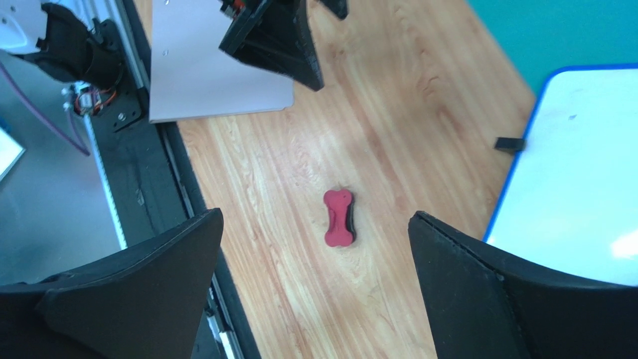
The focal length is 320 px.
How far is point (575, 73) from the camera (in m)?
0.358
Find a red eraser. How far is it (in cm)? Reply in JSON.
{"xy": [337, 198], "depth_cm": 42.1}
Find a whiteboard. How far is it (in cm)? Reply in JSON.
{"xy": [563, 225], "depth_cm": 32.8}
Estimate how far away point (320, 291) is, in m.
0.435
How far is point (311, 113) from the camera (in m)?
0.461
